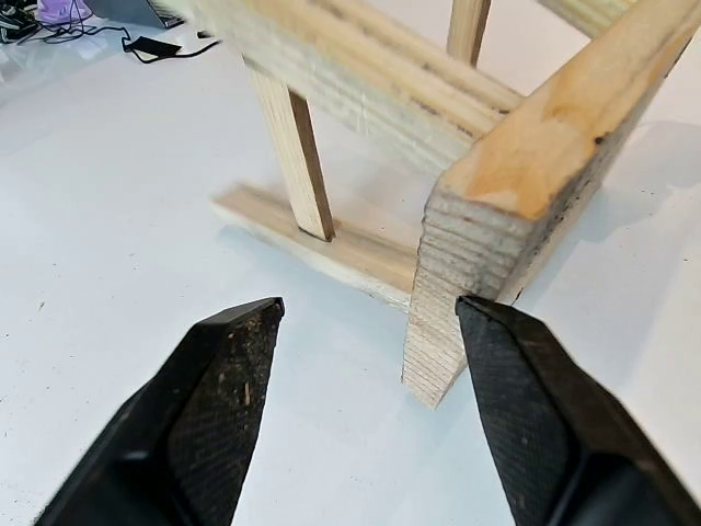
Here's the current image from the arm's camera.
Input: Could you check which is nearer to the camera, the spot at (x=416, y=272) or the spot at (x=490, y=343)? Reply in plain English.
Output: The spot at (x=490, y=343) is the nearer one.
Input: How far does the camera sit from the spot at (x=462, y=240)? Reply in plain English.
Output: I'd estimate 3.3 inches.
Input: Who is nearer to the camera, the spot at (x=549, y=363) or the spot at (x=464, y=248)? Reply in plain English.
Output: The spot at (x=549, y=363), it seems.
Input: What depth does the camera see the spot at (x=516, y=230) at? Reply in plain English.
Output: That's 3.1 inches.
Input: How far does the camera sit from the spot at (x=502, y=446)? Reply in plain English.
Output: 2.9 inches from the camera.
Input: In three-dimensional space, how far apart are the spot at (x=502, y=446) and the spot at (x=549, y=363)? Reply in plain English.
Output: It comes to 0.9 inches.
